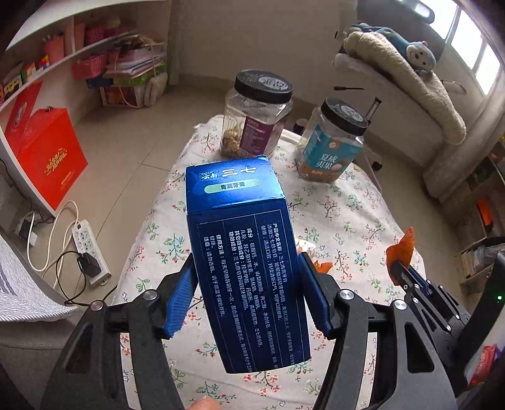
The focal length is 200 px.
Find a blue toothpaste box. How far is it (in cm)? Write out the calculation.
Position in the image: (242, 252)
Endpoints: (196, 273), (298, 258)
Span in pixels = √((298 - 196)² + (273 - 258)²) = 103 px
True span ≈ 5.6 cm
Distance from the camera = focal length · true span / span in pixels = 200 · 5.6 / 103 = 10.9 cm
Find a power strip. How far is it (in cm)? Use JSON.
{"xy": [90, 249], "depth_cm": 41.8}
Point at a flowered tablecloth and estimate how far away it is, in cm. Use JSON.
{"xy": [347, 214], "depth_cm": 35.9}
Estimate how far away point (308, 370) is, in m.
0.195
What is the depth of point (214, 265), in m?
0.099
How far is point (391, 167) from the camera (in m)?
1.066
